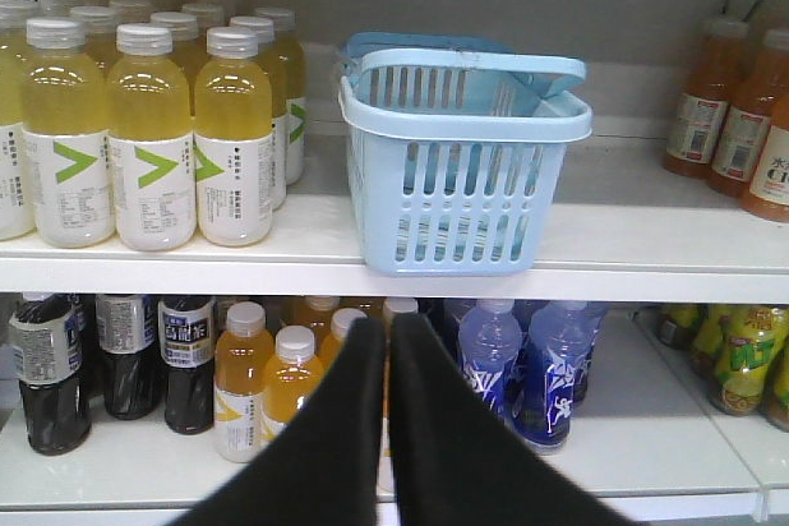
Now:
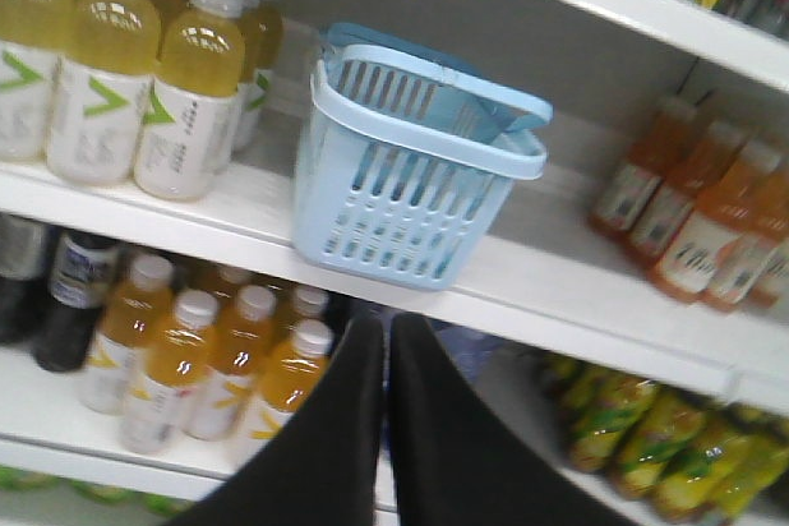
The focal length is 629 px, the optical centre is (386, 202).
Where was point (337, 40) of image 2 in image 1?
[357, 52]
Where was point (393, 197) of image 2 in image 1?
[447, 191]
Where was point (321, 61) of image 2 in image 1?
[344, 77]
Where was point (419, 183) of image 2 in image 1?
[469, 171]
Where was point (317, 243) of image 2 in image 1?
[386, 254]
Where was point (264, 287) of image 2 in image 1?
[355, 308]
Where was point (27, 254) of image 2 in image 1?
[132, 328]
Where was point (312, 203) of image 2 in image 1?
[371, 216]
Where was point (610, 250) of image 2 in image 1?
[695, 188]
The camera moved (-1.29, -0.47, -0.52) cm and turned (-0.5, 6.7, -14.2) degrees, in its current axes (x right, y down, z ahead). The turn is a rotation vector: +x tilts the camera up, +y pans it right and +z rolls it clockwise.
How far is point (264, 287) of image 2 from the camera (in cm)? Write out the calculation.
Match in image 1: (355, 308)
Lens distortion: small
With the camera's turn undone = (355, 308) rotated by (0.5, -6.7, 14.2) degrees = (256, 284)
Disparity in x = 256 - 264 = -8 px, too small to triangulate
Estimated depth ≈ 70.5 cm
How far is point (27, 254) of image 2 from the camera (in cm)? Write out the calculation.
Match in image 1: (132, 328)
Lens distortion: small
With the camera's turn undone = (132, 328) rotated by (0.5, -6.7, 14.2) degrees = (18, 250)
Disparity in x = 18 - 27 = -9 px, too small to triangulate
Estimated depth ≈ 66.8 cm
